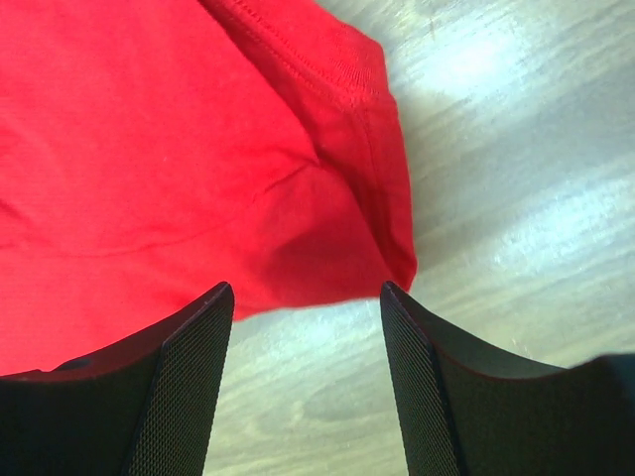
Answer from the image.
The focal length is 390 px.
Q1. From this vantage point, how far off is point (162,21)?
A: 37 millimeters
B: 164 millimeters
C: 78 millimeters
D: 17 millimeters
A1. B

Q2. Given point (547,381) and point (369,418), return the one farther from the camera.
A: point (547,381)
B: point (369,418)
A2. B

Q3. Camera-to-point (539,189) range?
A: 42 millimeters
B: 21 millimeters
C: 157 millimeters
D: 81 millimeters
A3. C

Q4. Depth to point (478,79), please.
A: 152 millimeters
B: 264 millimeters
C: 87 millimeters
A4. A

